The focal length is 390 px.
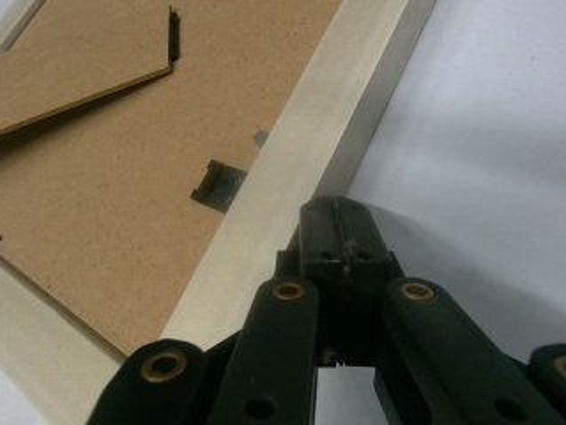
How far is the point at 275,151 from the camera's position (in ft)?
0.414

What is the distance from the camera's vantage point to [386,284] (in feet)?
0.249

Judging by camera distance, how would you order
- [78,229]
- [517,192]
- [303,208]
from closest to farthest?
[303,208], [517,192], [78,229]

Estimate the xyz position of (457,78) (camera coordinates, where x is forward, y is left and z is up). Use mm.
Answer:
(141, -65, 50)

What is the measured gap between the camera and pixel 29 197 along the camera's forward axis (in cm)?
20.4

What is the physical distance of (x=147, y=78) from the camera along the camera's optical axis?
198mm

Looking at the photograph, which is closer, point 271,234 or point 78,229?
point 271,234

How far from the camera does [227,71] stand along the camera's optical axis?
182 mm

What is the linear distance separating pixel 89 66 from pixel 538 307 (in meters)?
0.231

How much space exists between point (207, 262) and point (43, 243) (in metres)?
0.111

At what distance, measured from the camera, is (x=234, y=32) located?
0.191 metres

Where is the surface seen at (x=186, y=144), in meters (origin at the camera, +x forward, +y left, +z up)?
(0.176, 0.044, 0.031)

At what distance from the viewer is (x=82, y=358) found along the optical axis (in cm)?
13.5

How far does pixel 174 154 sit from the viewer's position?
0.177 metres

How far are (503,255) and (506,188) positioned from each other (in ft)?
0.073

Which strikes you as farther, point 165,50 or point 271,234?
point 165,50

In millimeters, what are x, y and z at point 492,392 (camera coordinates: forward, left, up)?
(48, -27, -23)

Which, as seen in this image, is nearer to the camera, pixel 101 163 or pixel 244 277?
pixel 244 277

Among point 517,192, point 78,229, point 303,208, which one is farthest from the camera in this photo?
point 78,229

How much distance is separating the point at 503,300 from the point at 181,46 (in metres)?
0.188

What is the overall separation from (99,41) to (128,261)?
0.444 feet

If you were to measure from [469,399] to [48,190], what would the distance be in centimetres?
21.3

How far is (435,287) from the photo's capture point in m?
0.071
